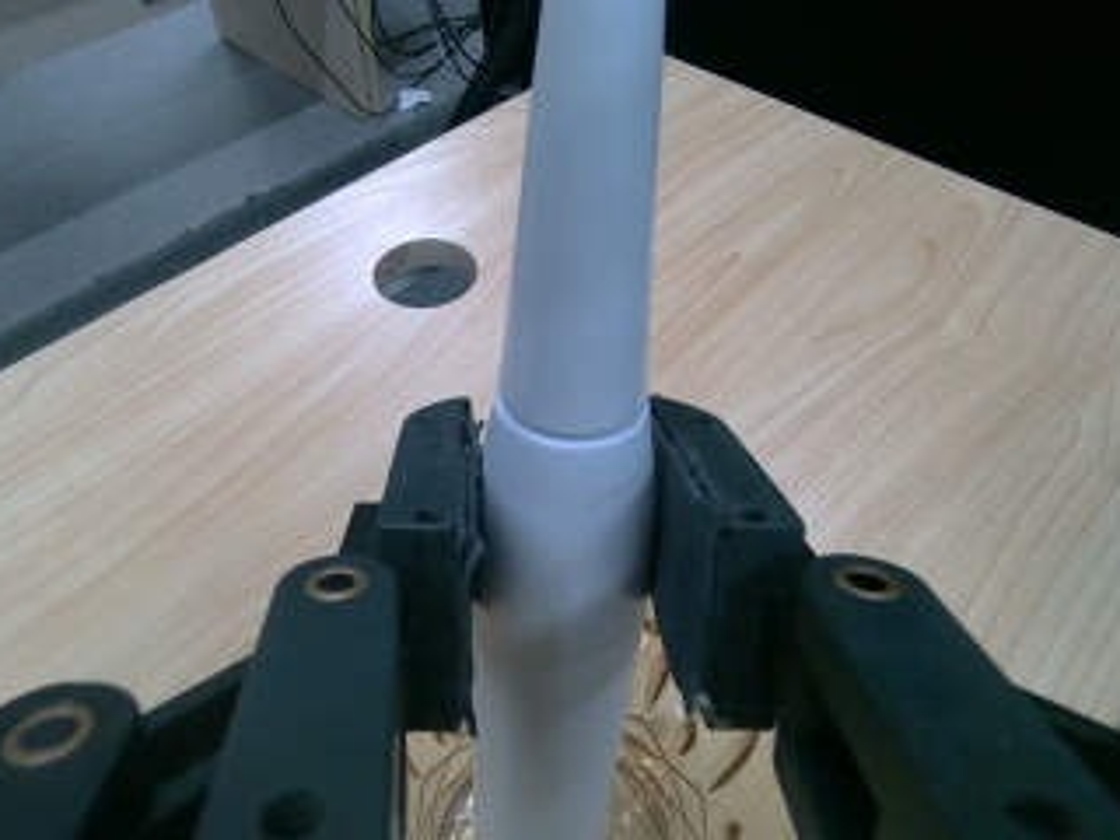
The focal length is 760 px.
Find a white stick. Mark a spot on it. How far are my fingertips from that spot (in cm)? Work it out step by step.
Where the fingertips would meet: at (544, 470), depth ≈ 11.4 cm
White stick: at (568, 463), depth ≈ 8.7 cm
Ahead = object depth − fingertip depth = 8.7 − 11.4 = -2.7 cm
Right of the fingertips ≈ 0.1 cm
Down from the fingertips ≈ -0.3 cm
Straight-line distance = √(ahead² + right² + down²) = √((-2.7)² + 0.1² + (-0.3)²) = 2.7 cm
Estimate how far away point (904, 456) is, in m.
0.28
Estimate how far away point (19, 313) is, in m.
1.22
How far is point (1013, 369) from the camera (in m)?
0.31
